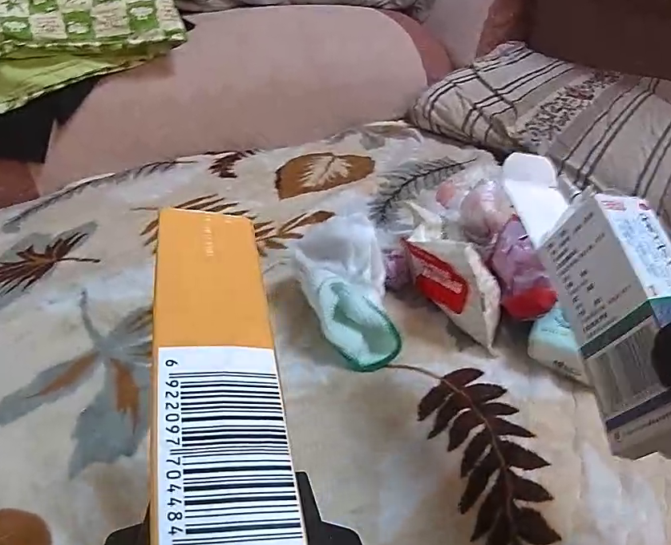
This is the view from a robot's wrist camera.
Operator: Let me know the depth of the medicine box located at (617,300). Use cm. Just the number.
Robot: 13.5
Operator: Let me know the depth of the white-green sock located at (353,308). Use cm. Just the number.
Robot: 27.5
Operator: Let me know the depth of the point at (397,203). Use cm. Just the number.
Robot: 48.9
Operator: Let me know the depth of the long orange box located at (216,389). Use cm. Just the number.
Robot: 8.4
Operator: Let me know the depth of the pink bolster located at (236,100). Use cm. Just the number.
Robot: 64.0
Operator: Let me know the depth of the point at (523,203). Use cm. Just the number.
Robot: 18.0
